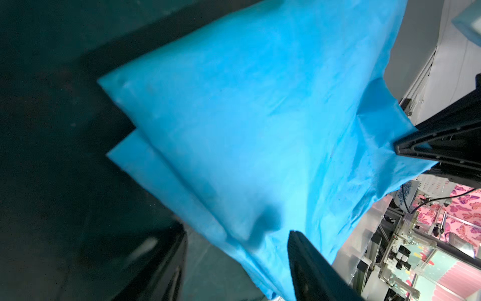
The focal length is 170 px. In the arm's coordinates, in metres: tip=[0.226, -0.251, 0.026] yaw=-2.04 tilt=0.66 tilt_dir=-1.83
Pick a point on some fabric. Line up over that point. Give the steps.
Fabric: at (261, 107)
Going straight down, the gripper lands at: (233, 235)
Offset right in the picture ~ 0.008 m
Offset up in the picture ~ 0.071 m
Picture right, in the arm's axes = (cos(yaw), sin(yaw)) = (cos(-2.04), sin(-2.04)) = (-0.452, -0.892)
Picture up, in the arm's axes = (-sin(yaw), cos(yaw)) = (0.892, -0.452)
Move = offset right * picture right + offset up * picture up = 0.008 * (-0.452, -0.892) + 0.071 * (0.892, -0.452) = (0.060, -0.039) m
Goal = tip + move = (0.226, -0.251) + (0.060, -0.039) = (0.286, -0.290) m
Length of the move = sqrt(0.060**2 + (-0.039)**2) = 0.072 m
Lined up before the move (within 0.02 m)? 0.072 >= 0.02, so no
